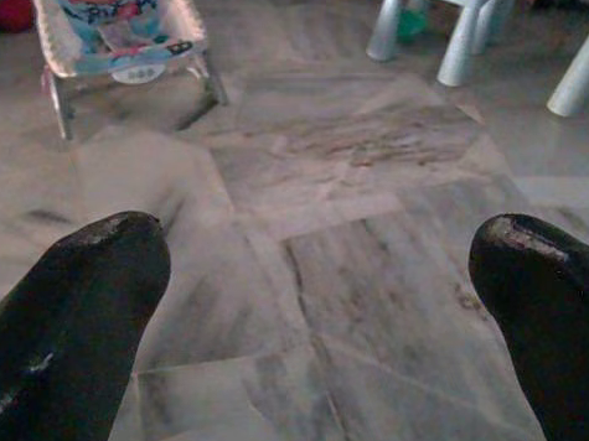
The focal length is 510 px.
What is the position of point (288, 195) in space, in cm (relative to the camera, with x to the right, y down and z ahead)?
(-1.5, -5.9, 118.3)

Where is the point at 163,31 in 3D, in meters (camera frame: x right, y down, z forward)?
(-0.353, -0.507, 1.337)

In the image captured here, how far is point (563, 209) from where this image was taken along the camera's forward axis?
4.007 ft

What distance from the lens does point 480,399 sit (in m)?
0.882

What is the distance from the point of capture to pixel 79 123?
1.304 m

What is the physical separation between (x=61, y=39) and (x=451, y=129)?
1.040 meters

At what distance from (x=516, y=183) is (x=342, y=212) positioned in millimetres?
469

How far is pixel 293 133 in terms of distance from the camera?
4.404ft

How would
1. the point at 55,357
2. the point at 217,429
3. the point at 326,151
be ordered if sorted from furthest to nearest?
the point at 326,151, the point at 217,429, the point at 55,357

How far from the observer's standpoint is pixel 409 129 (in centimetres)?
139.4

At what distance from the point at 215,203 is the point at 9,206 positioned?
1.467ft

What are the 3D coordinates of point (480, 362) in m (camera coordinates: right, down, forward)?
(0.340, 0.260, 0.928)

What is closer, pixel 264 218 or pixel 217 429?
pixel 217 429

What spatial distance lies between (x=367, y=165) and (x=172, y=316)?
0.619 metres

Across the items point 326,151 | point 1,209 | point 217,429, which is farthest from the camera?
point 326,151

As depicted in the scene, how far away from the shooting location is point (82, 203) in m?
1.115

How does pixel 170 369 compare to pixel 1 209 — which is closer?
pixel 170 369

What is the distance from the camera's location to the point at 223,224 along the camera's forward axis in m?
1.104

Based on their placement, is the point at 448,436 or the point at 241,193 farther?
the point at 241,193

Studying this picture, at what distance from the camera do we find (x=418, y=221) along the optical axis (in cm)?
115.7

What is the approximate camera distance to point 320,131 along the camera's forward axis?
1.356 meters

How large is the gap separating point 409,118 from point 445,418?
85.2 centimetres

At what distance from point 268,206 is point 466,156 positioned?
22.10 inches
